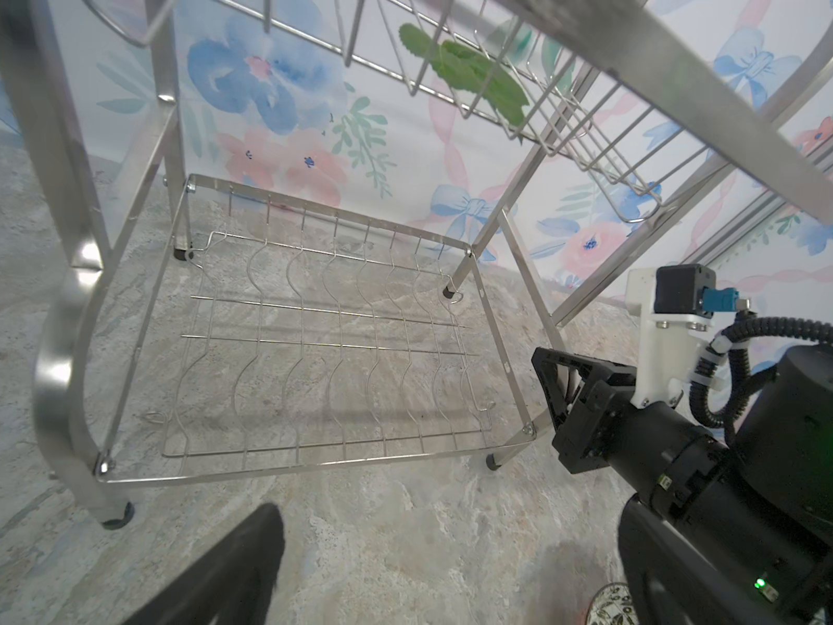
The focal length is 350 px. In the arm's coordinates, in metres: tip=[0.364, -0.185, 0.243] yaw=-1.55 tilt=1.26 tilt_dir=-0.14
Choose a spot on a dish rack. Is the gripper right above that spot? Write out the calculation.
Dish rack: pixel (318, 294)
Going straight down, the gripper lands at: (301, 619)
Error right in the picture ≈ -0.060 m (as if seen from straight overhead; perspective puts the point's pixel right of the landing spot)
Error up in the picture ≈ 0.273 m
Picture right, in the arm's axes = (cos(yaw), sin(yaw)) = (cos(-1.55), sin(-1.55)) = (0.021, -1.000)
Picture up, in the arm's axes = (-sin(yaw), cos(yaw)) = (1.000, 0.021)
Move = error right × picture right + error up × picture up = -0.060 × (0.021, -1.000) + 0.273 × (1.000, 0.021) = (0.272, 0.066) m
New position = tip + move = (0.364, -0.185) + (0.272, 0.066) = (0.636, -0.119) m
Distance to move = √(0.272² + 0.066²) = 0.280 m
Lined up (within 0.02 m)? 0.280 ≥ 0.02, so no
